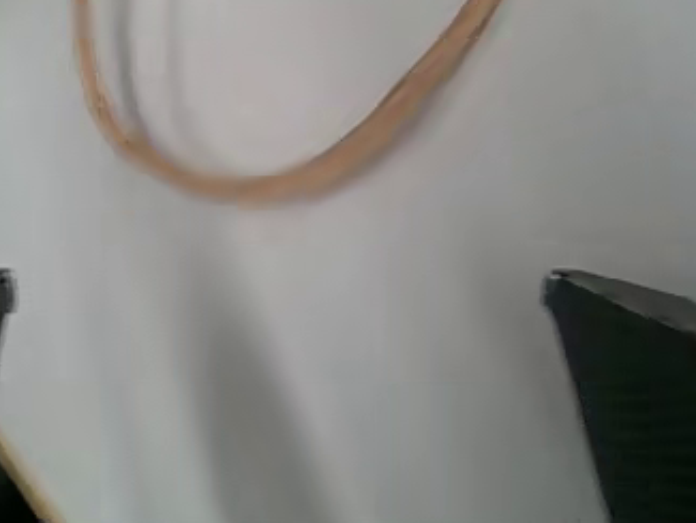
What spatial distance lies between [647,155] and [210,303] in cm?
7.7

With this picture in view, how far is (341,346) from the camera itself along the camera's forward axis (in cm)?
13.4

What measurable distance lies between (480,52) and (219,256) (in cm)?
5.8

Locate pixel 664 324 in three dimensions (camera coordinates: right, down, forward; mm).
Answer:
(28, 5, 80)

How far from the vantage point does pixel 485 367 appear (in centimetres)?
11.9

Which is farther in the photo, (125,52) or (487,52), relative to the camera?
(125,52)

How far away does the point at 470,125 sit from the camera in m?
0.12

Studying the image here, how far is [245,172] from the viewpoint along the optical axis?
143 millimetres

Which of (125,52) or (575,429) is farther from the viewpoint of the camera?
(125,52)

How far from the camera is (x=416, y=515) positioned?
12.7 centimetres

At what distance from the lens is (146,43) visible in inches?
6.21

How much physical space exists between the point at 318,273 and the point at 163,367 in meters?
0.04

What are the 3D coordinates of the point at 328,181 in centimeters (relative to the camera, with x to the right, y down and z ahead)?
(-0.3, -1.3, 13.2)

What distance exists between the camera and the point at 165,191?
0.15 metres

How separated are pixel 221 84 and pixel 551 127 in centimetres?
6.1

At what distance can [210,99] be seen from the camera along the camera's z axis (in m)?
0.15

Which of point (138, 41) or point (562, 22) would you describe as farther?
point (138, 41)

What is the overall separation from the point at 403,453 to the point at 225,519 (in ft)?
0.13

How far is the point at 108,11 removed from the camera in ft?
0.54

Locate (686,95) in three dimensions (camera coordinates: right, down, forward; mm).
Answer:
(39, -20, 105)
